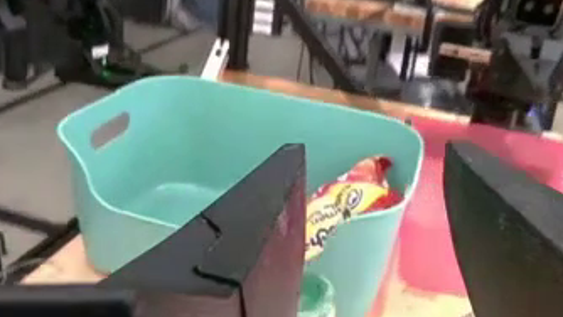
(1) How far forward, along the gripper's axis, is the snack bag at [346, 193] from the tips of the jaws? In millimetres, please.
Solution: Roughly 282 millimetres
(2) Gripper needs to face the snack bag at [346, 193]. What's the shift across and up/down? In millimetres, please.
Solution: 1 millimetre to the left / 182 millimetres down
